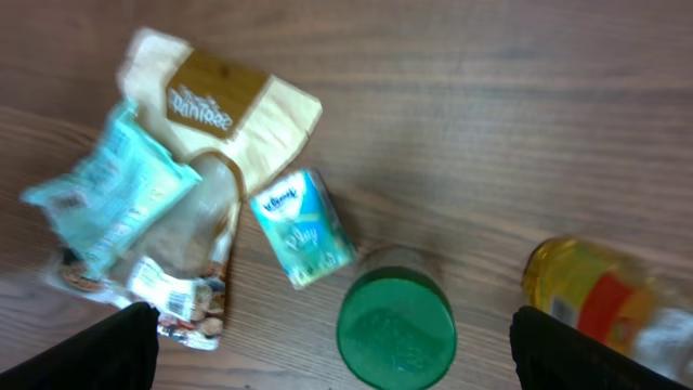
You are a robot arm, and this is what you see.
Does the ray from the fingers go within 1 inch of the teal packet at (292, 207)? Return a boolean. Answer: false
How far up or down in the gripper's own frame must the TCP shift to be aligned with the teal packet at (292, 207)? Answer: 44 mm down
